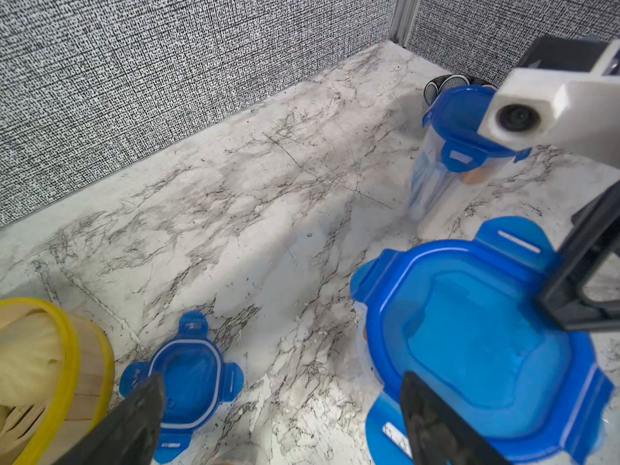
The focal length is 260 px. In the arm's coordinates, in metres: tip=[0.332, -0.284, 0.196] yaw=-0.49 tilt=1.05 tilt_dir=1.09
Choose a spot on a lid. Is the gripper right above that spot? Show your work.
Lid: at (503, 375)
Going straight down, the gripper lands at: (282, 404)
Error right in the image: about 0.115 m
Error up in the image: about 0.006 m
Image right, in the arm's axes = (cos(yaw), sin(yaw)) = (cos(-0.49), sin(-0.49)) = (0.882, -0.471)
Image up, in the arm's axes = (-sin(yaw), cos(yaw)) = (0.471, 0.882)
Move = error right * image right + error up * image up = 0.115 * (0.882, -0.471) + 0.006 * (0.471, 0.882) = (0.104, -0.049) m
Goal = tip + move = (0.332, -0.284) + (0.104, -0.049) = (0.436, -0.333) m
Length of the move = sqrt(0.104^2 + (-0.049)^2) = 0.115 m
Lined up (within 0.02 m)? 0.115 >= 0.02, so no
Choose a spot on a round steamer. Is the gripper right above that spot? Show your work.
Round steamer: at (46, 427)
Going straight down, the gripper lands at: (282, 404)
Error right in the image: about -0.180 m
Error up in the image: about -0.015 m
Image right, in the arm's axes = (cos(yaw), sin(yaw)) = (cos(-0.49), sin(-0.49)) = (0.882, -0.471)
Image up, in the arm's axes = (-sin(yaw), cos(yaw)) = (0.471, 0.882)
Move = error right * image right + error up * image up = -0.180 * (0.882, -0.471) + (-0.015) * (0.471, 0.882) = (-0.166, 0.072) m
Goal = tip + move = (0.332, -0.284) + (-0.166, 0.072) = (0.166, -0.212) m
Length of the move = sqrt((-0.166)^2 + 0.072^2) = 0.181 m
Lined up (within 0.02 m)? 0.181 >= 0.02, so no
